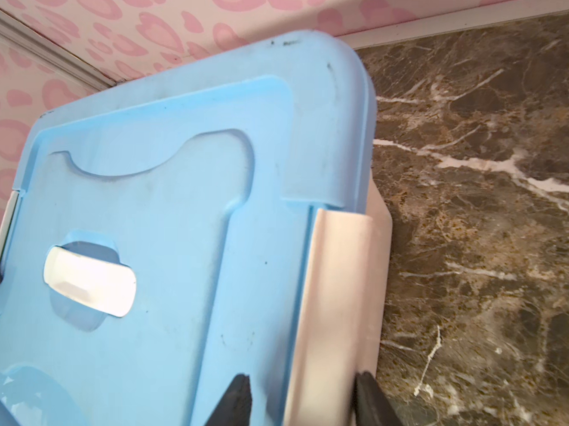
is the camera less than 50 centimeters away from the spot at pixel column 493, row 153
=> Yep.
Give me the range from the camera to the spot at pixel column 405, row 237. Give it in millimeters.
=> The spot at pixel column 405, row 237 sits about 253 millimeters away.
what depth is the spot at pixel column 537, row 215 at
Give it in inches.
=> Somewhere near 8.1 inches.
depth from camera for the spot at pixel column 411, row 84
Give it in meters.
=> Maybe 0.282 meters.
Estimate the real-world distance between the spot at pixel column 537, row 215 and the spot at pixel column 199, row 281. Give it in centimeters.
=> About 24.0 centimeters.
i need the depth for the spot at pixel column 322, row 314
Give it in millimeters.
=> It's about 87 millimeters away.
